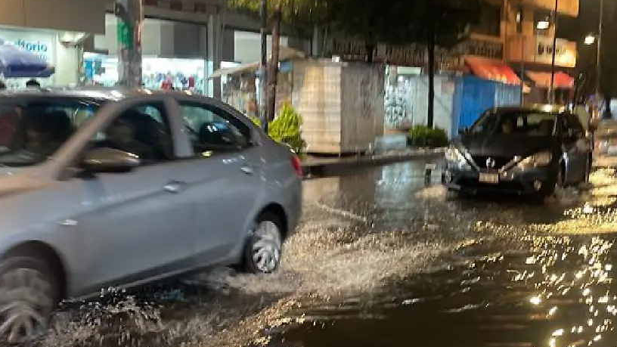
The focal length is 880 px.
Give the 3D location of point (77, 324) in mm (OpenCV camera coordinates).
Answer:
(-1651, 1082, 6347)

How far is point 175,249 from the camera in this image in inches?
266

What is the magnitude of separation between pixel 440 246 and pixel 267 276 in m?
2.83

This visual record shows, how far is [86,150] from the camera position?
6.19 meters

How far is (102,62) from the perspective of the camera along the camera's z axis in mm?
20940

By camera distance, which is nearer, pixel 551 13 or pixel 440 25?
pixel 440 25

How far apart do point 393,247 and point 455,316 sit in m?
2.93

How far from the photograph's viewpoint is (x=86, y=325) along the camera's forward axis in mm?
6353

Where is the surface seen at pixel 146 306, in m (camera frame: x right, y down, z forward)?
(-1.28, 1.05, 6.98)

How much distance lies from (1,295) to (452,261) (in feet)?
16.4

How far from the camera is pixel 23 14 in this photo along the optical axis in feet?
57.2

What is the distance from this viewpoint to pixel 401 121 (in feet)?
109

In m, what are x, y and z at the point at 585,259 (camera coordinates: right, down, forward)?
(2.99, 0.93, 9.43)

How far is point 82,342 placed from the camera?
5958mm

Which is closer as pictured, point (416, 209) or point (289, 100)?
point (416, 209)

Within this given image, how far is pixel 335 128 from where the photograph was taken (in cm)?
2249

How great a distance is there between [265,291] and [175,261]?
106cm

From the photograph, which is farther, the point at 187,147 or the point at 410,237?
the point at 410,237

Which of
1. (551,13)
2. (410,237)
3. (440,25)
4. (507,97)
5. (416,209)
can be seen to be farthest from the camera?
(551,13)

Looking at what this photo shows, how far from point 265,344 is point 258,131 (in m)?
2.62

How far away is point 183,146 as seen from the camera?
7052 millimetres

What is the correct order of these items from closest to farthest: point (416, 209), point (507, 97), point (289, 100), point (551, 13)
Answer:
point (416, 209) → point (289, 100) → point (507, 97) → point (551, 13)

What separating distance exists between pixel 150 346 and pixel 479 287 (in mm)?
3357
